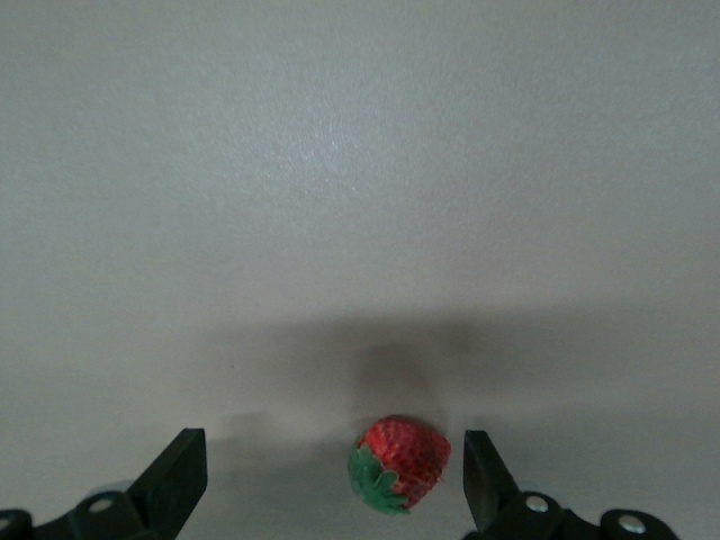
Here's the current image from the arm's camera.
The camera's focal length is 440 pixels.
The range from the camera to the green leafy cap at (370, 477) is 152 mm.
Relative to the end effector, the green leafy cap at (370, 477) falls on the right.
